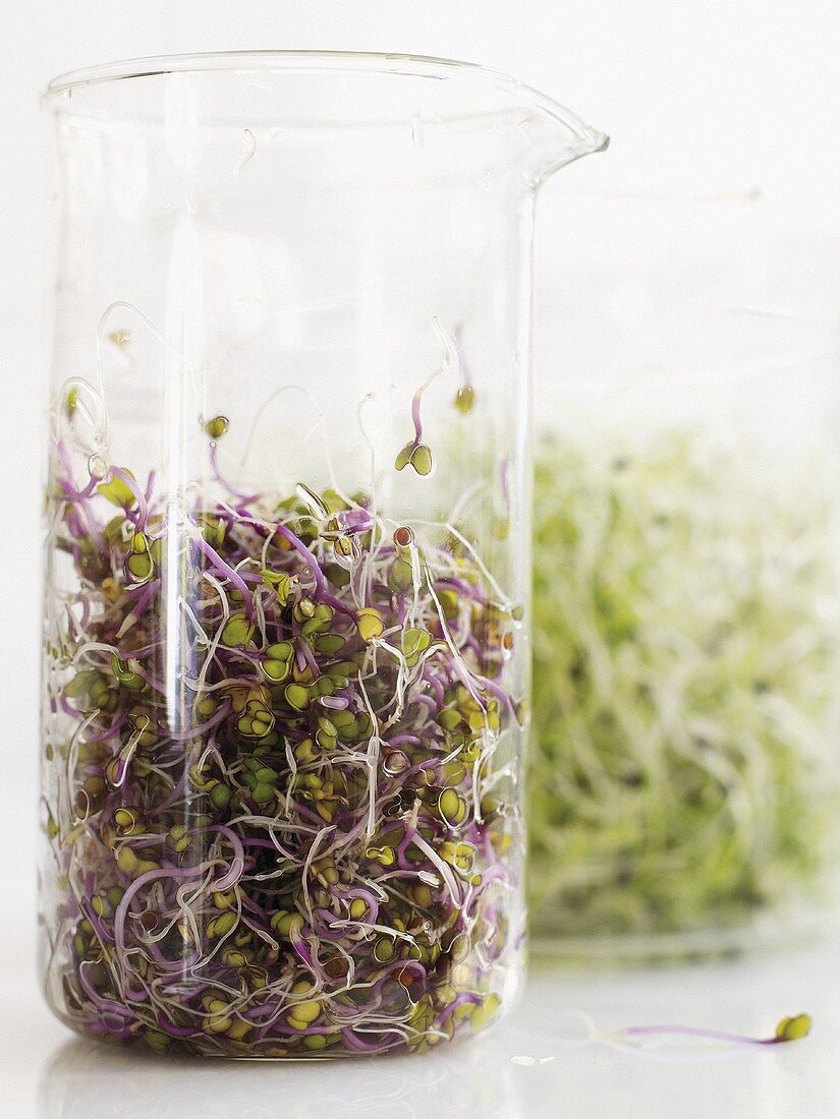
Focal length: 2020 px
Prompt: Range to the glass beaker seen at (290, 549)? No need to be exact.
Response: 245 millimeters

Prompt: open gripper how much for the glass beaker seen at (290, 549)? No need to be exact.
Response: 59 millimeters

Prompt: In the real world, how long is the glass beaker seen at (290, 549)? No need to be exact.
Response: 123 millimeters

